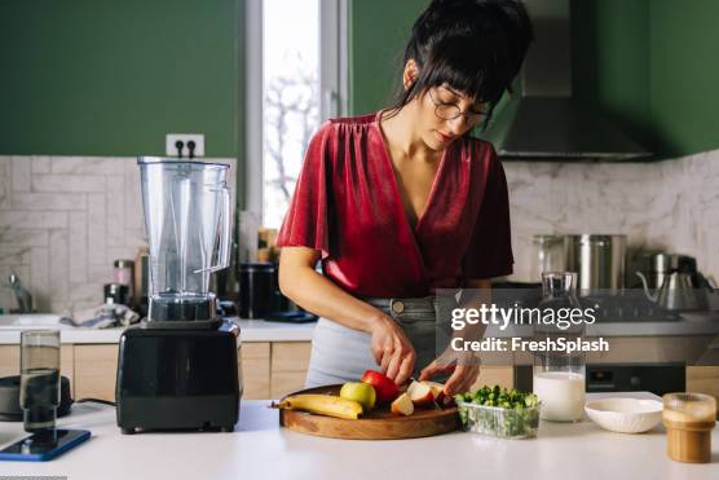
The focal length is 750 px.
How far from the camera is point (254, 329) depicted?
270cm

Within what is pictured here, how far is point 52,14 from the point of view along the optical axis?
127 inches

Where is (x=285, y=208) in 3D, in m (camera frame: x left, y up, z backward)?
(0.34, 0.14, -3.49)

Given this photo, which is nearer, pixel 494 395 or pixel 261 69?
pixel 494 395

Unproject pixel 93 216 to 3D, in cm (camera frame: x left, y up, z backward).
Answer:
(114, 10, -323)

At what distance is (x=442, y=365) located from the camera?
1.65 m

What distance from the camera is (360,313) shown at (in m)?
1.55

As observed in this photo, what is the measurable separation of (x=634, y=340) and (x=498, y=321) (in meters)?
0.51

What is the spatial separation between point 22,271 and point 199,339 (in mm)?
2183

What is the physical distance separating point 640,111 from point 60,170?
2619 mm

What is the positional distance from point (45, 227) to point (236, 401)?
220 centimetres

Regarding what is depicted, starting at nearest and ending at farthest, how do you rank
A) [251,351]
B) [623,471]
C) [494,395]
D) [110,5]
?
1. [623,471]
2. [494,395]
3. [251,351]
4. [110,5]

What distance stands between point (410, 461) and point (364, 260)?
23.7 inches

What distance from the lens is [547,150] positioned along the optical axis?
3121 millimetres

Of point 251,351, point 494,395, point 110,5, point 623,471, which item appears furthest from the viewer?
point 110,5

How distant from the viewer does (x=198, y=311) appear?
1.40 meters

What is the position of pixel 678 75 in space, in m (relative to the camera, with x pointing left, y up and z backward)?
(-1.38, 0.71, -3.25)

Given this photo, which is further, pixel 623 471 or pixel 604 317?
pixel 604 317

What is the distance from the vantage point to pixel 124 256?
3228mm

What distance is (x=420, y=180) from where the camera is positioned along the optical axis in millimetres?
1737

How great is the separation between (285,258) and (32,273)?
1.96 meters

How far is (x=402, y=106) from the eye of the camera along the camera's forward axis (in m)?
1.65

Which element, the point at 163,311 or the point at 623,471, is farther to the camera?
the point at 163,311
